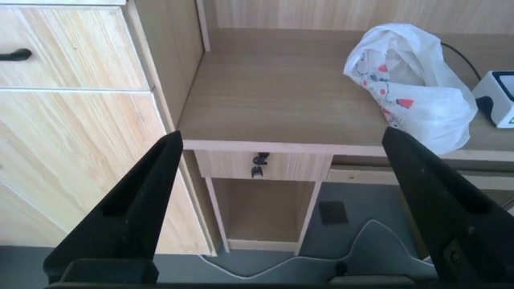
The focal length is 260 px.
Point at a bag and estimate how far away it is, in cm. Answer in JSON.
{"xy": [395, 65], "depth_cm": 66.6}
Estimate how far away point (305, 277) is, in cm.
100.9
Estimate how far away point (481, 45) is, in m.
0.74
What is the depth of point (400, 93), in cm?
46.6
